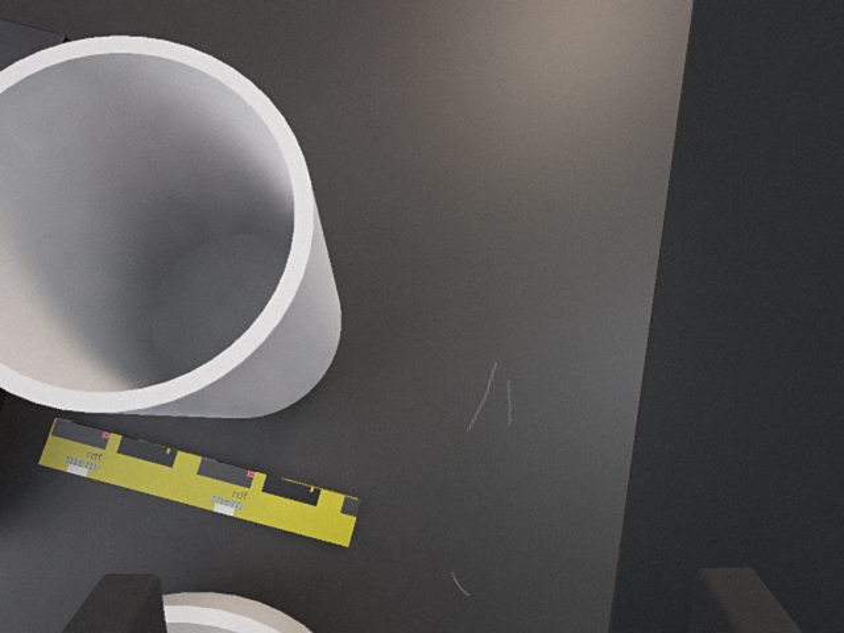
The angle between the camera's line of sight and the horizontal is 79°.
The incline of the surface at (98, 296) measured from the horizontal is 90°.
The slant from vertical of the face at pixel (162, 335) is 90°.
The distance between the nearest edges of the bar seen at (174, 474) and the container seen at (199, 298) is 1.6 centimeters.
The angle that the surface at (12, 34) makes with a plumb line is 90°.
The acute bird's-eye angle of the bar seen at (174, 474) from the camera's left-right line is 15°.
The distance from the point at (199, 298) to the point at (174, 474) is 6.6 centimeters.
